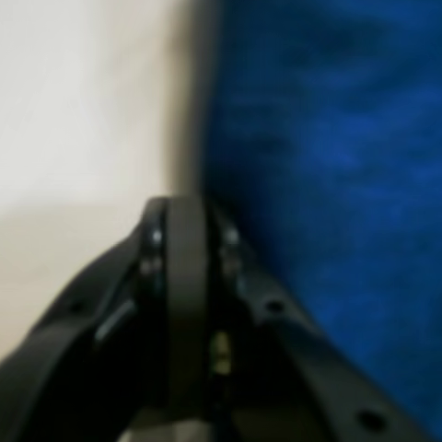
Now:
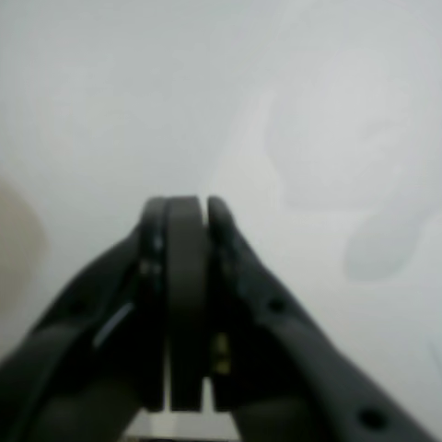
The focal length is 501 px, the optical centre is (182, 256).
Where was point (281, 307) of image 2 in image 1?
on the gripper
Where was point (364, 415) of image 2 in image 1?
on the gripper
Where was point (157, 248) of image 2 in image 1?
on the gripper
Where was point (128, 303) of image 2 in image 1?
on the gripper
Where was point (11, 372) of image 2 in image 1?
on the gripper
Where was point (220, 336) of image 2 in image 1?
on the gripper
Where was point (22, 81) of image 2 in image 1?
out of view
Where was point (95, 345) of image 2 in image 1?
on the gripper
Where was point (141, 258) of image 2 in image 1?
on the gripper
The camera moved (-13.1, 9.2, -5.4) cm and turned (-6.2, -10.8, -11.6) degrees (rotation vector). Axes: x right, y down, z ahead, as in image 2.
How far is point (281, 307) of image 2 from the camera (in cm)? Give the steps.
Same point in image 1: it moves with the camera, so can't triangulate
Depth by eye ≈ 8.6 cm
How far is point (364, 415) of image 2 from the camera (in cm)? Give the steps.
Same point in image 1: it moves with the camera, so can't triangulate
Depth by eye ≈ 6.4 cm
